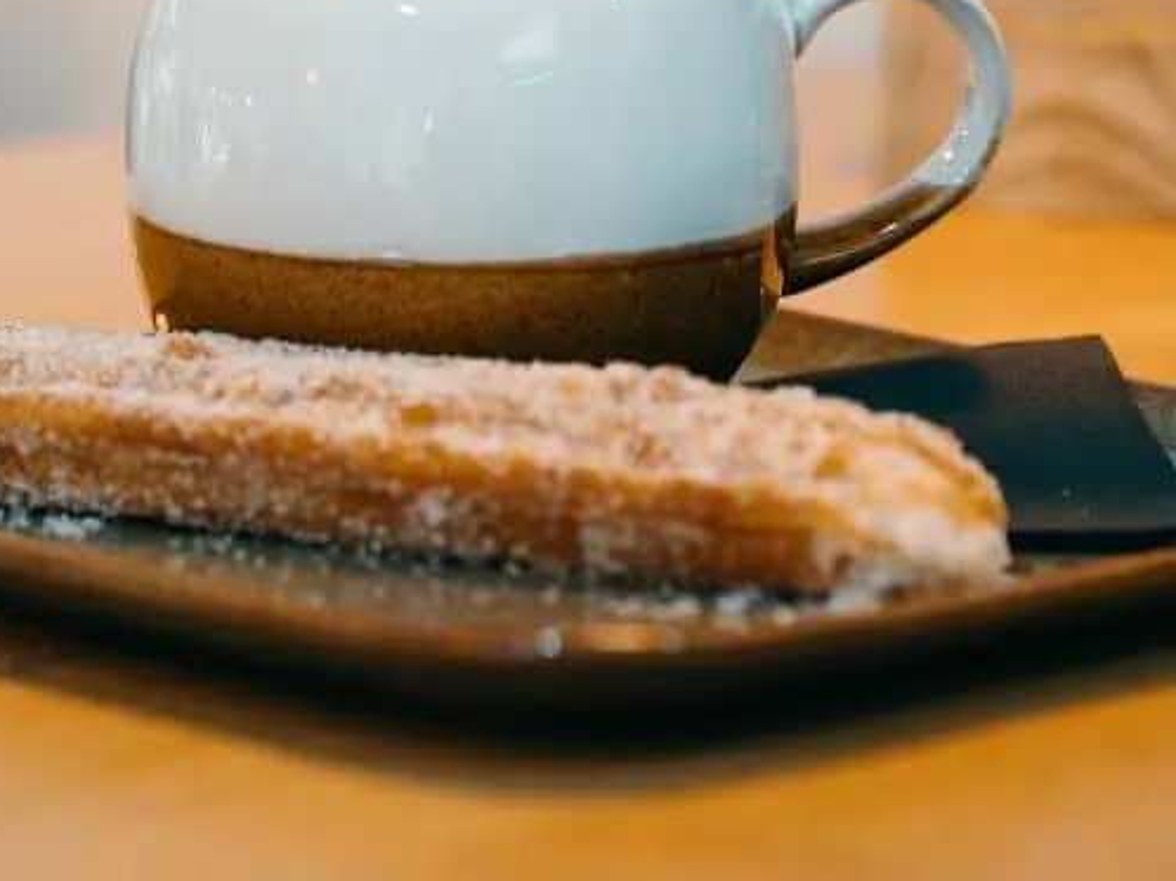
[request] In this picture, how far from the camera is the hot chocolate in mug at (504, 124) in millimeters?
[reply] About 598 millimetres
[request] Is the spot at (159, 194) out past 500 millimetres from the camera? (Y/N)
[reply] Y
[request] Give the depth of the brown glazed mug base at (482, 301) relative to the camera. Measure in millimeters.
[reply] About 597 millimetres
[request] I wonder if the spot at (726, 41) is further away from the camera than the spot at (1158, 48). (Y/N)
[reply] N
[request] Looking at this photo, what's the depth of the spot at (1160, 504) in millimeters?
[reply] About 557 millimetres
